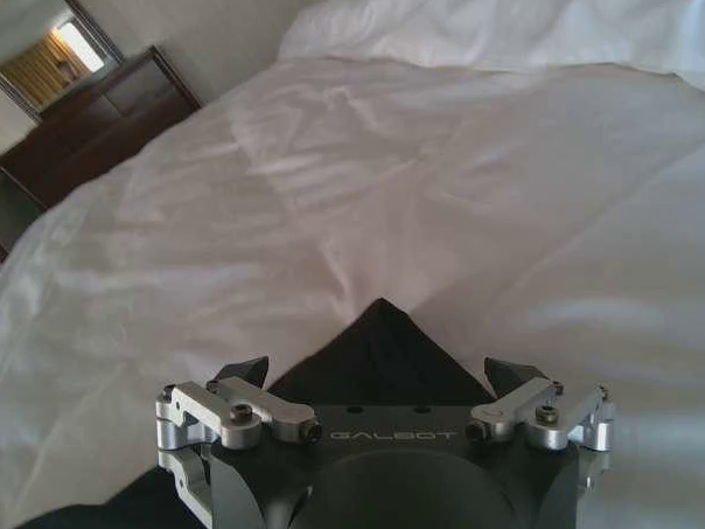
**Between the point at (x=498, y=23) and the shirt at (x=377, y=352), which is at greater depth?**
The point at (x=498, y=23)

**In this picture, how far from the camera is the point at (x=335, y=355)? Give it in millimetres.**
252 mm

**Now find how far the point at (x=204, y=241) is from the shirt at (x=377, y=352). Give it in millimetres.**
367 mm

**Which has the larger distance to the camera, the point at (x=104, y=334) or the point at (x=33, y=464)?**
The point at (x=104, y=334)

**Which is the more distant of the point at (x=204, y=241) and the point at (x=383, y=19)?**
The point at (x=383, y=19)

**i need the depth for the point at (x=132, y=232)
Give it in millimetres.**
721 mm

